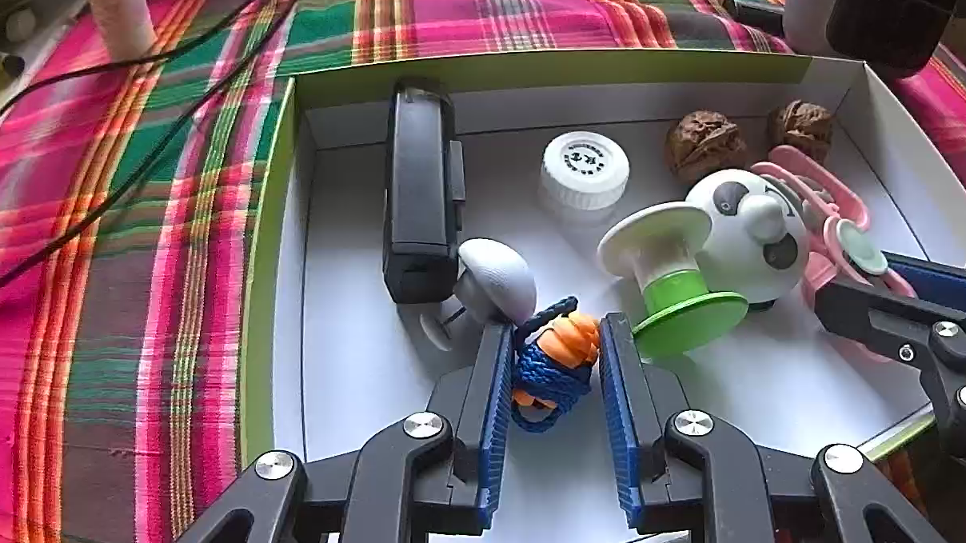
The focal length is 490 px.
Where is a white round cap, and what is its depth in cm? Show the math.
Position in the image: (584, 167)
Endpoints: (543, 159), (627, 182)
Apparent span = √((627 - 543)² + (182 - 159)²) = 87 px
True span ≈ 2.6 cm
Depth = focal length · true span / apparent span = 490 · 2.6 / 87 = 14.6 cm
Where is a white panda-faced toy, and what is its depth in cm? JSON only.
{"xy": [752, 253], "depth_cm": 13.7}
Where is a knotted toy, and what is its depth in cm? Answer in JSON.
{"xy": [552, 365], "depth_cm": 10.9}
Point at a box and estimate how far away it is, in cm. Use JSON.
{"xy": [335, 361], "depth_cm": 11.8}
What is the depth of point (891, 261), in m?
0.135
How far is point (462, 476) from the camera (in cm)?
7.1
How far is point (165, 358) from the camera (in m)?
0.109
